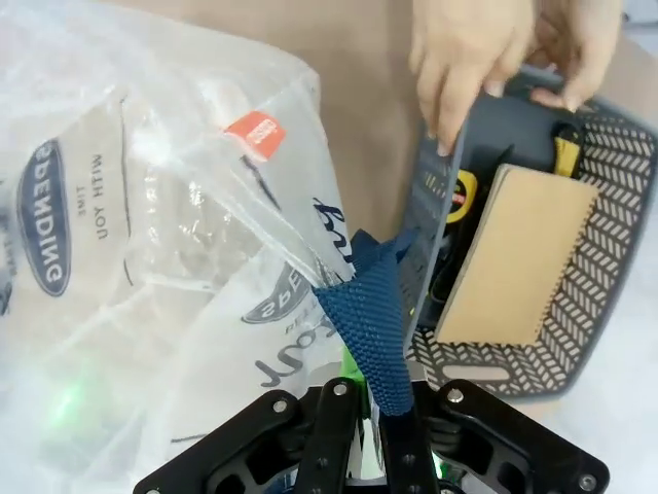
**How far is the surface at 500,275 from where the picture was taken (centimetres)? Just the number.**
36.2

**Please tell me the depth of the surface at 513,225 as seen from the camera. (in centimetres) Just the number.**
34.0

**Say how far the surface at 588,289 is from the surface at 500,275. (in centimetres) Just the number.**
10.4

